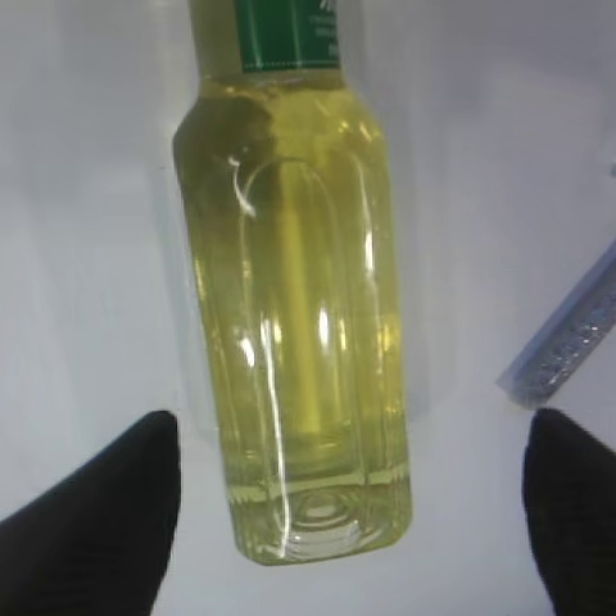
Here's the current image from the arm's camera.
What left-right and up-down translation of the end effector aligns it with the bottle near <293, 309>, leaving depth alone? (in mm) Leave out the unit. Count left and down as positive. (16, -4)
Would a move to the left bring the gripper in line with the silver glue stick near <611, 302>? No.
Along the approach axis only, how far from the fingertips to the bottle near <293, 309>? (in mm) Leave out the unit. 61
Along the approach axis only, how far from the fingertips to the silver glue stick near <611, 302>? (in mm) Leave out the unit. 124
